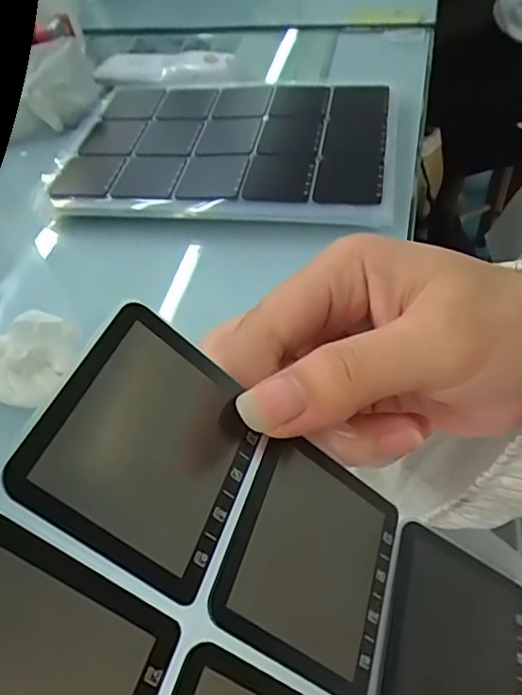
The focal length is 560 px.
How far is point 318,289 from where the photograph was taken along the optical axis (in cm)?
16.7

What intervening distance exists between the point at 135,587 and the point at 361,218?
314mm

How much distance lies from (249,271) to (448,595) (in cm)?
31.1

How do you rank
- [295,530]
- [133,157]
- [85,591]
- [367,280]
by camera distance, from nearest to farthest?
1. [85,591]
2. [295,530]
3. [367,280]
4. [133,157]

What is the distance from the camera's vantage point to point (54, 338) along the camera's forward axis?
0.33 metres

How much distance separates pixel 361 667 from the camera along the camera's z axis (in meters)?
0.14

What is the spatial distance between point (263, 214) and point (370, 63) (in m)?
0.35

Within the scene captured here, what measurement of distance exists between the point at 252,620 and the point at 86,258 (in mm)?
377

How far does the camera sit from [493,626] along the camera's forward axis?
16.7 cm

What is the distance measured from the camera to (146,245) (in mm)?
441

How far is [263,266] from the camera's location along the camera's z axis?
43.2 centimetres

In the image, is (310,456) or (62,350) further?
(62,350)

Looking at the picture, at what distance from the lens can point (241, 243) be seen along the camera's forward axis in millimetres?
425

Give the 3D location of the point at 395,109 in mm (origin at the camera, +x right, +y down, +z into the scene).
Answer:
(114, -203, 474)

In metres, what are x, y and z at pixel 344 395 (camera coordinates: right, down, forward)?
(0.022, 0.013, 0.149)

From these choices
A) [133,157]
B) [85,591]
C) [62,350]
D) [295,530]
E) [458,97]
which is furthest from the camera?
[458,97]

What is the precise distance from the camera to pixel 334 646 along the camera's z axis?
0.455 feet

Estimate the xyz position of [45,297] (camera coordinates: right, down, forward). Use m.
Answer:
(-0.178, -0.042, 0.460)

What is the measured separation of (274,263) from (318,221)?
0.174ft

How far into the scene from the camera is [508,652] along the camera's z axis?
0.543 ft

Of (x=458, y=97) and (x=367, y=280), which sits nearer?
(x=367, y=280)

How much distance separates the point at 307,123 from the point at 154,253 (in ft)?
0.58

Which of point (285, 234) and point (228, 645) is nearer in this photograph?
point (228, 645)
